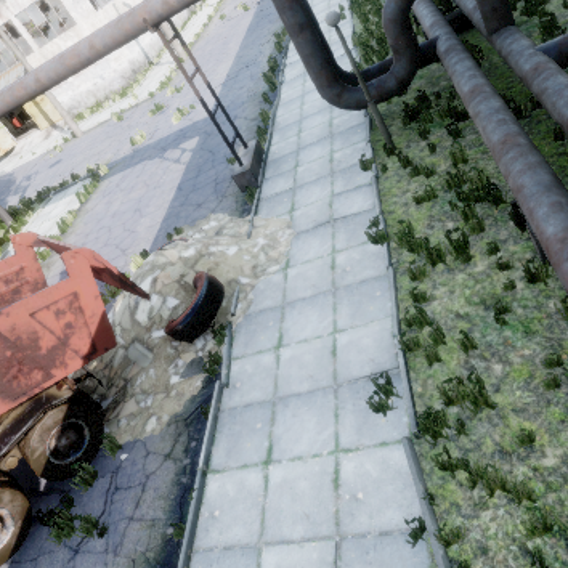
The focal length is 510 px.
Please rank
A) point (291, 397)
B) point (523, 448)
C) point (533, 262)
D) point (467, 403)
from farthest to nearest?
point (291, 397)
point (533, 262)
point (467, 403)
point (523, 448)

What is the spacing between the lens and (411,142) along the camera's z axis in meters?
11.6

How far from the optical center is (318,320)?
904 cm

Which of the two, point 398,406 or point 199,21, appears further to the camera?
point 199,21

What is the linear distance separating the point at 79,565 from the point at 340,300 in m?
5.52

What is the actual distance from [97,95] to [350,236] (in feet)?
103

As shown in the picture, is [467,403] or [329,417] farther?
[329,417]

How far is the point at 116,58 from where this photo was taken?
32.6 m

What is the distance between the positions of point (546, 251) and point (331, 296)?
146 inches

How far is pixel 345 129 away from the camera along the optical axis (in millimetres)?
13591

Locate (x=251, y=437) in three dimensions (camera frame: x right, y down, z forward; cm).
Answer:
(-53, 216, 800)

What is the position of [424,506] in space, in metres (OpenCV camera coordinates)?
(1.45, 2.28, 6.15)

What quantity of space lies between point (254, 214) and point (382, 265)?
4.25 meters

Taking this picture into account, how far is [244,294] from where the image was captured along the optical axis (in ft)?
34.1

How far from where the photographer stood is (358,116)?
13773mm

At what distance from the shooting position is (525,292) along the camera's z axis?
24.8ft

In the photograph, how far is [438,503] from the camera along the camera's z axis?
20.5ft

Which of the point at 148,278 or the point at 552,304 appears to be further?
the point at 148,278

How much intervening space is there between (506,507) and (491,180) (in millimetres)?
5612

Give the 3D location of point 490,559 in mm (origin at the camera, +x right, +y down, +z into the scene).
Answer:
(1933, 2557, 5721)

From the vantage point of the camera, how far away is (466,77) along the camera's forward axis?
32.2 feet

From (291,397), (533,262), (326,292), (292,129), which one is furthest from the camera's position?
(292,129)

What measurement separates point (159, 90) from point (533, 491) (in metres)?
27.6
